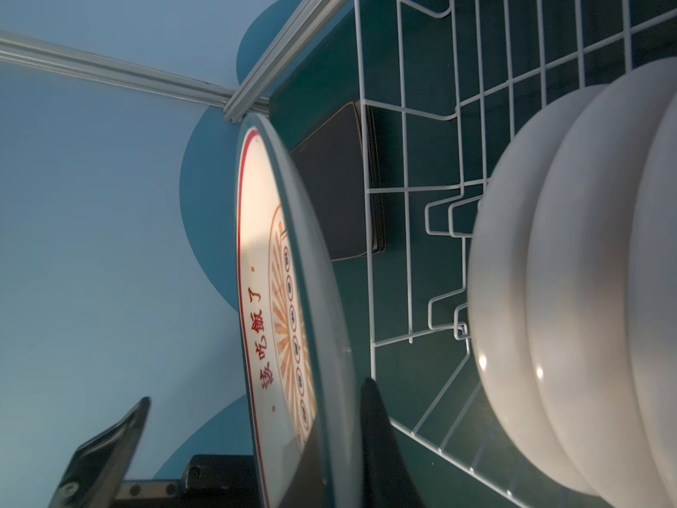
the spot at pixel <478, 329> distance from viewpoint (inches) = 5.0
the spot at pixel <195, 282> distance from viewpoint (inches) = 26.5
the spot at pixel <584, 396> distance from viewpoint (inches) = 4.1
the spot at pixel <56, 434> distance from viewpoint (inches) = 21.6
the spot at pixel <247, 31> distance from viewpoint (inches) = 19.1
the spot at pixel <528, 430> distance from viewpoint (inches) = 4.9
